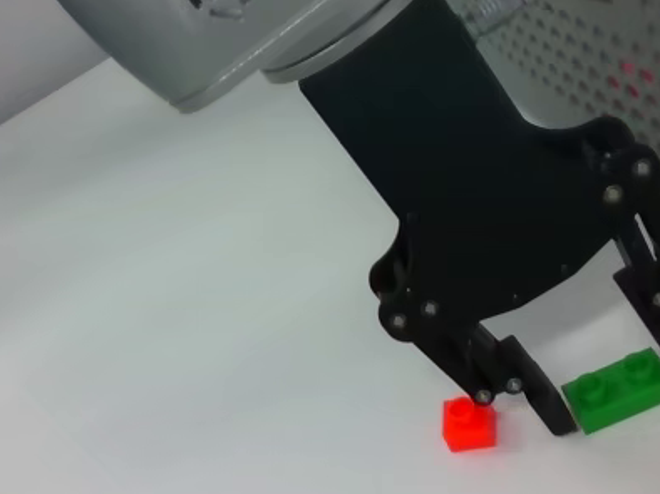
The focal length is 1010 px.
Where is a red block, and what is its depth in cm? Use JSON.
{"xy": [469, 426], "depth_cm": 33.7}
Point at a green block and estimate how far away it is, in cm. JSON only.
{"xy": [623, 387], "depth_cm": 32.3}
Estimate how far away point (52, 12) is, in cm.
74.9
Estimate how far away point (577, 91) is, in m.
0.39
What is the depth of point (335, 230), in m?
0.47
